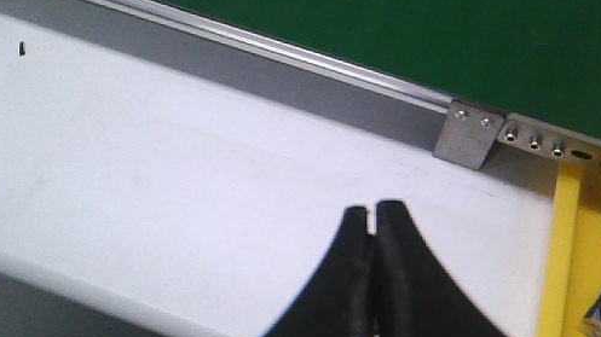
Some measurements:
lateral correction for the yellow tray located at (600, 245):
Right
forward gripper travel left to the yellow tray located at (600, 245):
22cm
